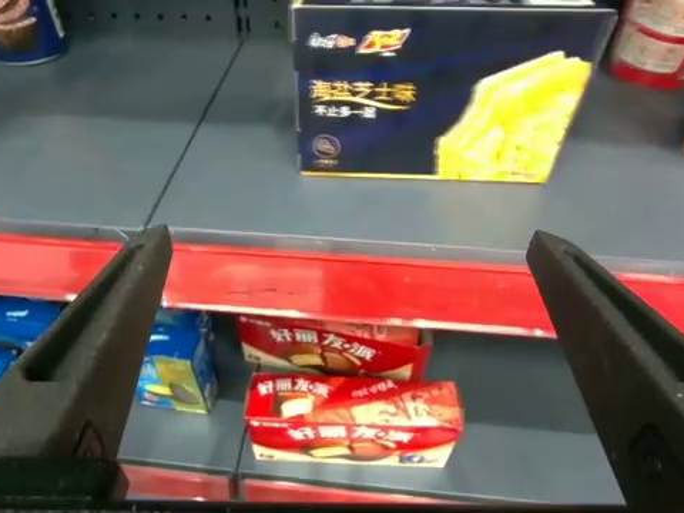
**Question:** Is the spot at pixel (x=183, y=352) farther from the camera than the spot at pixel (x=429, y=57), or is it the other way around?
**Answer:** spot at pixel (x=183, y=352)

**Question:** Which is closest to the camera between the spot at pixel (x=250, y=136) and the spot at pixel (x=569, y=270)?
**Answer:** spot at pixel (x=569, y=270)

**Question:** Estimate how far from the lens the spot at pixel (x=533, y=443) is. Answer in millimetres. Roughly is fine.
**Answer:** 586

**Question:** Estimate how far from the lens the spot at pixel (x=322, y=173) is. Answer in millimetres. Roughly is fine.
**Answer:** 294

**Question:** how far away is the spot at pixel (x=10, y=415) from the camera in this shot
Answer in millimetres. Roughly is fine.
**Answer:** 66

